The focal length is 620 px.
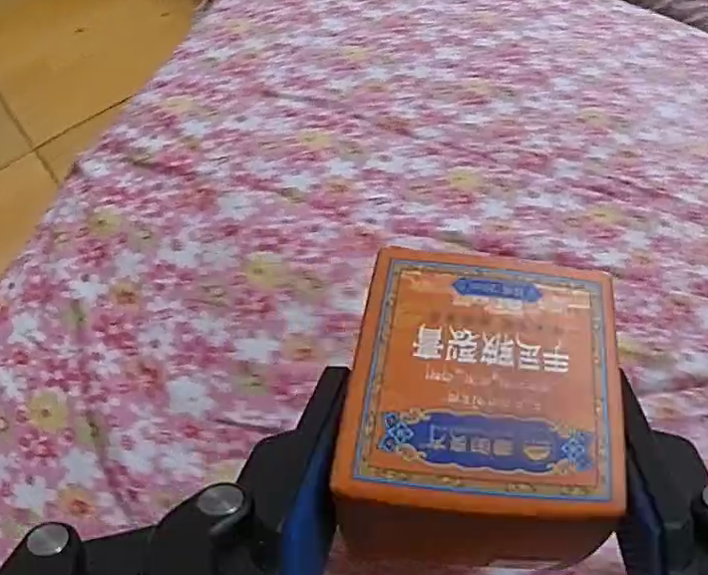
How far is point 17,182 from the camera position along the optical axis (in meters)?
0.910

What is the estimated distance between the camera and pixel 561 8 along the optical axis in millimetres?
336

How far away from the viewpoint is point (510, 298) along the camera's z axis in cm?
10.2

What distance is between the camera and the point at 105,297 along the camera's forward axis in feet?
0.620

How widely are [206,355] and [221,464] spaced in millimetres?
35

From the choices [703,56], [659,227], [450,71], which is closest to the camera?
[659,227]

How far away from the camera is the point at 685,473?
0.080 metres

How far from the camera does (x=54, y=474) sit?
0.155 meters

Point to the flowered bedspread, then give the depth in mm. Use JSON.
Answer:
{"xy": [389, 126], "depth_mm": 252}

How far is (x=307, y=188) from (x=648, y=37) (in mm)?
261

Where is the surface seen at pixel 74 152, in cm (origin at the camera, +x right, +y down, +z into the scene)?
(-48.7, -21.2, 95.6)

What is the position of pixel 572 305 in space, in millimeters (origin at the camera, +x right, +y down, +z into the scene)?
(37, 3, 101)

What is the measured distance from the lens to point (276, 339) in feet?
0.618

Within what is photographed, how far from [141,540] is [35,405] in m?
0.105

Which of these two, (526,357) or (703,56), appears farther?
(703,56)

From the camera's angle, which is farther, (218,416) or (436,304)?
(218,416)

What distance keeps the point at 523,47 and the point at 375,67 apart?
0.292ft

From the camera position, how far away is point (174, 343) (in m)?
0.184
